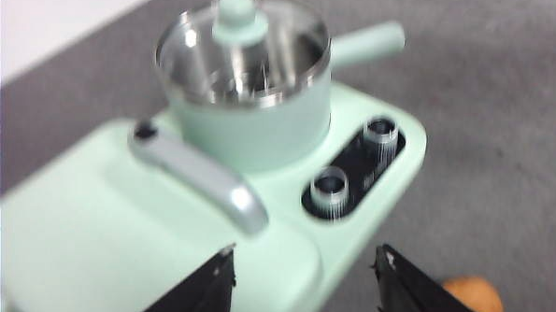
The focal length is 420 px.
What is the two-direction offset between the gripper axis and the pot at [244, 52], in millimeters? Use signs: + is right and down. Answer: (-56, -27)
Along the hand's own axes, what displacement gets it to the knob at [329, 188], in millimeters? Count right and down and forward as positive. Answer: (19, 81, 228)
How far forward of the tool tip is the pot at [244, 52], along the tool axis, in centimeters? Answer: 28.1
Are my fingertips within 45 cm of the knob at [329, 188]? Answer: Yes
